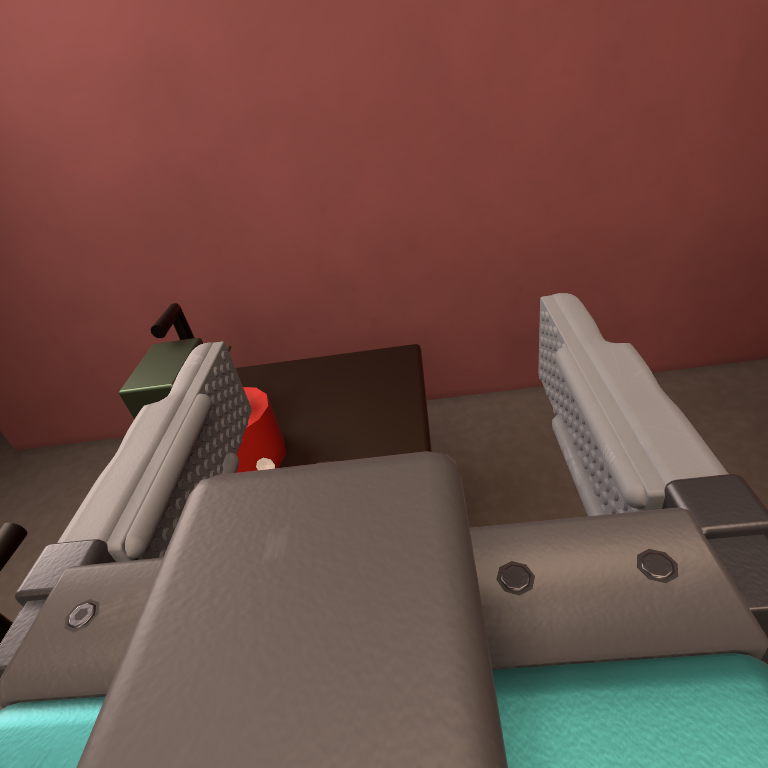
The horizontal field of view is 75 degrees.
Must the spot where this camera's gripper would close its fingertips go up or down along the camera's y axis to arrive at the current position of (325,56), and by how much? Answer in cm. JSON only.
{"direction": "up", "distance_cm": 94.5}

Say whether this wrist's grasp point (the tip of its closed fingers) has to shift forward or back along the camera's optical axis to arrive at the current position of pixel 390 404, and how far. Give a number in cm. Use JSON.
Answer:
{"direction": "forward", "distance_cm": 114.6}

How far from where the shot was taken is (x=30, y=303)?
6.364ft

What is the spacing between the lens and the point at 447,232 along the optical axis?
5.794 feet

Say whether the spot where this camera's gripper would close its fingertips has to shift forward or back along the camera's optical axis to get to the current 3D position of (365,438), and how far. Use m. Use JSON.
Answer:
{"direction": "forward", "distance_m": 1.055}

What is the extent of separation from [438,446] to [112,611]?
6.312ft

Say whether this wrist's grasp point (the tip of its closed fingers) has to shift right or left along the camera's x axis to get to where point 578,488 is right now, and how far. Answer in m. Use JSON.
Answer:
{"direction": "right", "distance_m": 0.046}

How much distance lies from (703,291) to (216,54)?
6.070 ft

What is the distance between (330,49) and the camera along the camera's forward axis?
57.12 inches

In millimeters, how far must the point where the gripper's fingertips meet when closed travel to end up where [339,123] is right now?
1625

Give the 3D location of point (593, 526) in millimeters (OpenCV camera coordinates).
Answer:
(29, 20, 70)

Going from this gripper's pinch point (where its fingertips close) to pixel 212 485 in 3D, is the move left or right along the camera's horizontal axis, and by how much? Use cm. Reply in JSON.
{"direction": "left", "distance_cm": 2.0}

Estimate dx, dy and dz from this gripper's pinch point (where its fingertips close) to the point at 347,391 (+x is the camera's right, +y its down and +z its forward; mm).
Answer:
(-101, 29, 1223)

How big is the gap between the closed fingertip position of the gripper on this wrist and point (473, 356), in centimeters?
195.2

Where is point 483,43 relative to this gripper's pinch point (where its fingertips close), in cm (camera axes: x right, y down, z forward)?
(28.5, -96.8, 128.2)

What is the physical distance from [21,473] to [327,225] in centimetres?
179.1

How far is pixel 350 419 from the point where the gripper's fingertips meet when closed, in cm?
113.0

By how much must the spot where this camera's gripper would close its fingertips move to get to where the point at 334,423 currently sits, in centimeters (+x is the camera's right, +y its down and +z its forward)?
(-12.6, 10.9, 112.0)

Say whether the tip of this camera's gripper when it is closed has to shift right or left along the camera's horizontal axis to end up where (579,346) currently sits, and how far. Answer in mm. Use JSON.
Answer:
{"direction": "right", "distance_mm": 47}

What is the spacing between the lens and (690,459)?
8.8 cm
